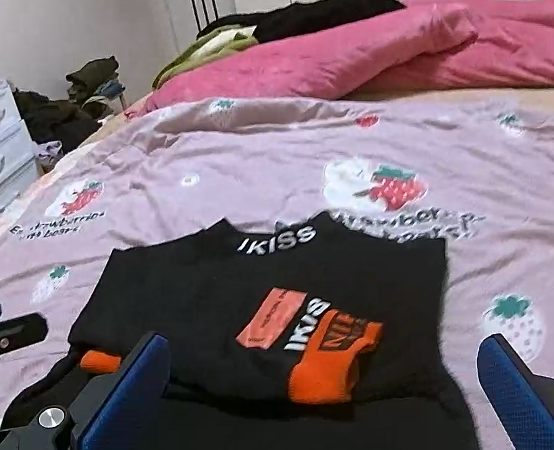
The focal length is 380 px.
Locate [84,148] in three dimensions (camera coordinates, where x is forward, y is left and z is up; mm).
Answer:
(1065, 603, 237)

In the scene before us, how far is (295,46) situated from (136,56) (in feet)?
8.388

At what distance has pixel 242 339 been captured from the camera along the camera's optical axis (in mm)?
333

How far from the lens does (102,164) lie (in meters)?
0.800

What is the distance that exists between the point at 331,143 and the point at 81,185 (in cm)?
53.8

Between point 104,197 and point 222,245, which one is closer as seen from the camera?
point 222,245

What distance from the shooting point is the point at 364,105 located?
0.788 m

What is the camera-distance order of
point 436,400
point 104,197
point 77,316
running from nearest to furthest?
1. point 436,400
2. point 77,316
3. point 104,197

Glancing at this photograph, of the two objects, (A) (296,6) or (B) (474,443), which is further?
(A) (296,6)

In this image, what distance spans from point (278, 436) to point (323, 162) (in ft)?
1.435

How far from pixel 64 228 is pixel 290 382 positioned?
539 mm

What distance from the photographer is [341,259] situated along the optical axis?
1.290 feet

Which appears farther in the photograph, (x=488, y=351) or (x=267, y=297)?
(x=267, y=297)

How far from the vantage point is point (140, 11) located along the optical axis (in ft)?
9.347

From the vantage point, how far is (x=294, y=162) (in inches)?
24.40

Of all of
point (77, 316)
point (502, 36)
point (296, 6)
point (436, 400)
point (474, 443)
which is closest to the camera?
point (474, 443)

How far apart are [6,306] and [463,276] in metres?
0.613

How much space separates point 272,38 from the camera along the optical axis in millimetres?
1053

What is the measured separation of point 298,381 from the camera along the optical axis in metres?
0.271

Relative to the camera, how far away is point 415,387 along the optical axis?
25.1cm

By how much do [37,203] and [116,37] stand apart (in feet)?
8.057

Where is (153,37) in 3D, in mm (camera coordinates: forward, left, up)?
(3063, 1174, 1697)

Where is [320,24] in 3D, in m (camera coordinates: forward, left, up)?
(0.974, -0.109, 0.571)
